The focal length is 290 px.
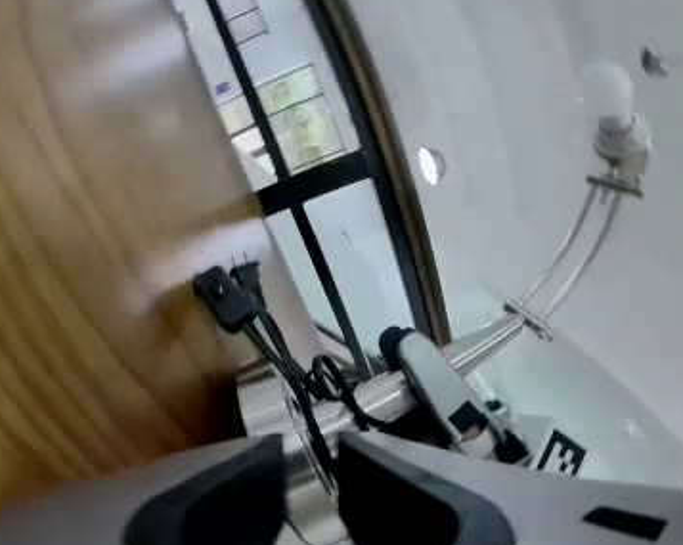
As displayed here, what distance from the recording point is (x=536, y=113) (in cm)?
301.2

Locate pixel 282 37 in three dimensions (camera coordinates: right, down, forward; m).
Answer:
(-1.165, -5.233, 5.404)

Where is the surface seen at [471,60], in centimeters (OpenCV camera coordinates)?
(187.4, -299.3, 350.7)

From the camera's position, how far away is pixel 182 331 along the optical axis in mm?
172

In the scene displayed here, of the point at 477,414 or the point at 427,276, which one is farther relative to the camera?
the point at 427,276

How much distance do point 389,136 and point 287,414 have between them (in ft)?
1.744

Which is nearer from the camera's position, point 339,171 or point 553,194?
point 339,171

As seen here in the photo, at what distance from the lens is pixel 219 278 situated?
0.215 m

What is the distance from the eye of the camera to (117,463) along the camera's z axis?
0.281ft

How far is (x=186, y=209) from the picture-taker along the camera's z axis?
234 mm

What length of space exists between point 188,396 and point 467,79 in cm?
503.3

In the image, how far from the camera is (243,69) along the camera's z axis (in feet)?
1.651

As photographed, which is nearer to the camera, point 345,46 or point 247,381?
point 247,381

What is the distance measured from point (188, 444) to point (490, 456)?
8.16 inches

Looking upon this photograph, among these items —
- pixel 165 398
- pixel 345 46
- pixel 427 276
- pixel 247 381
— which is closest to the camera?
pixel 165 398

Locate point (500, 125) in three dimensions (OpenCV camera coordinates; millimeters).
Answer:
(2209, -2044, 3618)

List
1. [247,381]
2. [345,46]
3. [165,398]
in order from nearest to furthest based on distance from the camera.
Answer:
[165,398]
[247,381]
[345,46]

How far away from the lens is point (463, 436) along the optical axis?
17.8 centimetres

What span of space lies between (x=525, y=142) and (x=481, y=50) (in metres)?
1.372

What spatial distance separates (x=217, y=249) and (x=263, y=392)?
0.541 ft

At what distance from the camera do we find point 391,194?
580 millimetres

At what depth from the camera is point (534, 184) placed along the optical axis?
11.481 ft

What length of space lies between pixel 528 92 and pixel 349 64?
379.8 centimetres
